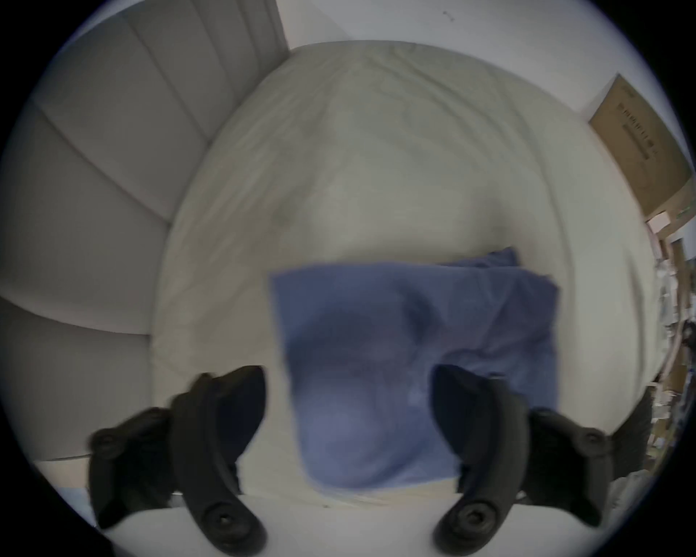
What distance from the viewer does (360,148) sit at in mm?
208

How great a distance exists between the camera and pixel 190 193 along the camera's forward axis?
22.4cm

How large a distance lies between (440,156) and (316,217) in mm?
160

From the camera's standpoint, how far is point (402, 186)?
189mm

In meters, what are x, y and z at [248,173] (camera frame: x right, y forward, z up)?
(-0.126, 0.218, 0.134)

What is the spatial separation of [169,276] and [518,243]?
401mm

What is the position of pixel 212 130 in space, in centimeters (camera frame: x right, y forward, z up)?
(-22.4, 23.2, 24.5)

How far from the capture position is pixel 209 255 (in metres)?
0.19

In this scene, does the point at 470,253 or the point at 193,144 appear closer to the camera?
the point at 470,253

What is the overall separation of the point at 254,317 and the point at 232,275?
0.166ft

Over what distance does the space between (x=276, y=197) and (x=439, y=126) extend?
232mm

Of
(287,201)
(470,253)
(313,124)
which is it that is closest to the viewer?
(470,253)

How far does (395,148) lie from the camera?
0.669ft

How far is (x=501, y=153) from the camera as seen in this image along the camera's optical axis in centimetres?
19.4

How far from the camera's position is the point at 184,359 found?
169 millimetres

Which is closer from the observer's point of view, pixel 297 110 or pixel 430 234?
pixel 430 234

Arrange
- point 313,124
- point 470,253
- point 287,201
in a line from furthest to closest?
point 313,124 → point 287,201 → point 470,253

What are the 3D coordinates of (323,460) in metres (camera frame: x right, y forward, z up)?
(-0.022, 0.138, -0.163)

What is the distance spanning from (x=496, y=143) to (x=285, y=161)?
28.9cm

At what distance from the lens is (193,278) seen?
0.19 meters

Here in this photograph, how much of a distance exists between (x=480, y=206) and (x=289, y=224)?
0.19m

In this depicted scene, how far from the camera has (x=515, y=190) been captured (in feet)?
0.58
